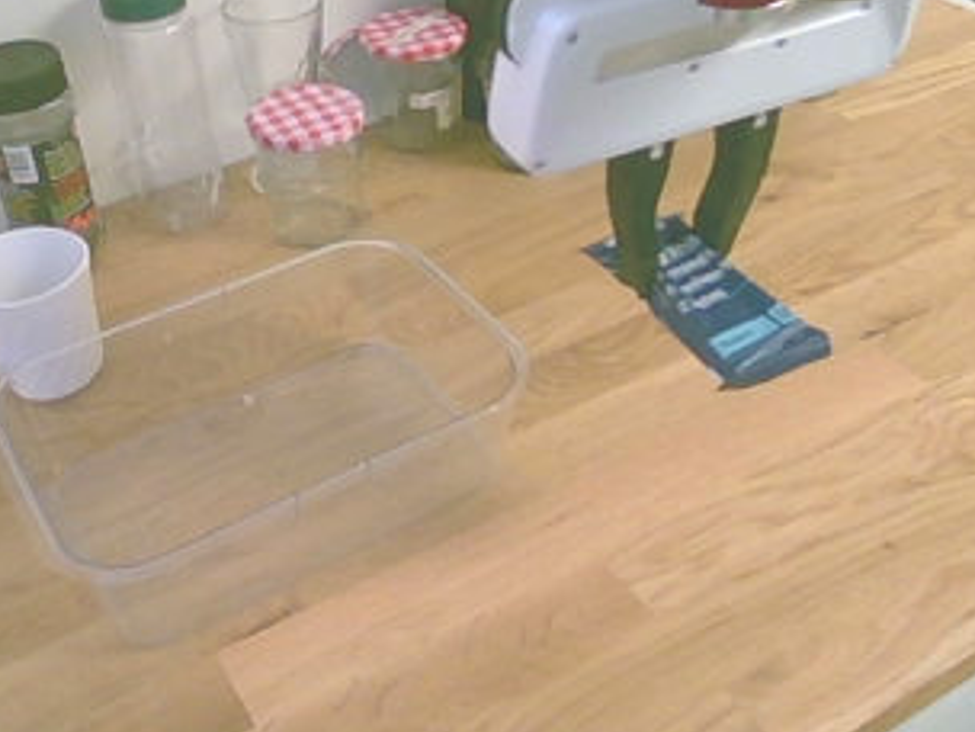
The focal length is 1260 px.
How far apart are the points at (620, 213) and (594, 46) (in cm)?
11.5
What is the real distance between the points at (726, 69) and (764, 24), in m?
0.024
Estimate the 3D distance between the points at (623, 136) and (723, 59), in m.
0.051
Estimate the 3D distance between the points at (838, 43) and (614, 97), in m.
0.114
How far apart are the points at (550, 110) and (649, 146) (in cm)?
6.8
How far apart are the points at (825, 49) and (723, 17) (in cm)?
7.4
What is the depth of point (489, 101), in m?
0.513
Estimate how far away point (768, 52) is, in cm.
52.6
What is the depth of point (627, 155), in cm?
54.0
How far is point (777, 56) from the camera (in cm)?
52.9
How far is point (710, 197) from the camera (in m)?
0.592
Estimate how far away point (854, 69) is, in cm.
55.5
